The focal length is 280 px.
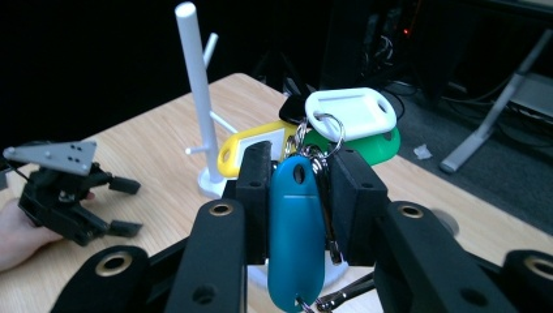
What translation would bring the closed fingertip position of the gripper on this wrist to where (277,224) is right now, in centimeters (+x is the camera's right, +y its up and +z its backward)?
(-0.8, -1.4, 2.8)

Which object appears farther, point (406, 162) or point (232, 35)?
point (232, 35)

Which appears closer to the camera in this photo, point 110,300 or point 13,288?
point 110,300

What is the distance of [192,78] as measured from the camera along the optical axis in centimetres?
31.9

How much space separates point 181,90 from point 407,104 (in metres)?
1.350

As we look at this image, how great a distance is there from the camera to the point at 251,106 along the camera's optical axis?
0.611 meters

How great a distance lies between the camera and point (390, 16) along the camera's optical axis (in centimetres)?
168.1

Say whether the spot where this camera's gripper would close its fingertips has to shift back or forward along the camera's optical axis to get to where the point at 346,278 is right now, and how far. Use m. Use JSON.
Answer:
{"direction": "forward", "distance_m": 0.230}

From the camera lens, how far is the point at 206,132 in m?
0.371

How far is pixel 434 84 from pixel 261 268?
1.530 m

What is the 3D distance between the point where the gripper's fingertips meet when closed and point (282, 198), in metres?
0.029

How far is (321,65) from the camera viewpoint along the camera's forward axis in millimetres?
1685

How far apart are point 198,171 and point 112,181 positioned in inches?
4.97

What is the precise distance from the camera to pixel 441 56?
146.0cm

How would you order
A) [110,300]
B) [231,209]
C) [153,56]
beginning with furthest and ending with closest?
[153,56], [231,209], [110,300]

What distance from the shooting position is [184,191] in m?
0.444

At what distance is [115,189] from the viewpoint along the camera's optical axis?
41.7cm

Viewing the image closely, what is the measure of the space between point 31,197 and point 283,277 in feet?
1.098

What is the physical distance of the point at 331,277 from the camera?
1.082 feet

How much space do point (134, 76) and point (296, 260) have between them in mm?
1131

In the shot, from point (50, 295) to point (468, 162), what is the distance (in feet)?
5.410

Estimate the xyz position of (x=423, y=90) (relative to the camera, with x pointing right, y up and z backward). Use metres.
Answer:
(0.862, 0.384, -1.653)

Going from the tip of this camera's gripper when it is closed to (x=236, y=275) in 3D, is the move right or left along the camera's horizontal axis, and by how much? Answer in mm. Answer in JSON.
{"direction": "left", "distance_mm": 16}

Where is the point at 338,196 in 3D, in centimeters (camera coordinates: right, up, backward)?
(1.9, -1.2, -8.7)

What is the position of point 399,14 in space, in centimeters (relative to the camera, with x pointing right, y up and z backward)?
(74.6, 85.3, -169.9)

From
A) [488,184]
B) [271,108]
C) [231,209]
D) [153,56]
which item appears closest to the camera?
[231,209]

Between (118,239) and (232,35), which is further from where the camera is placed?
(232,35)
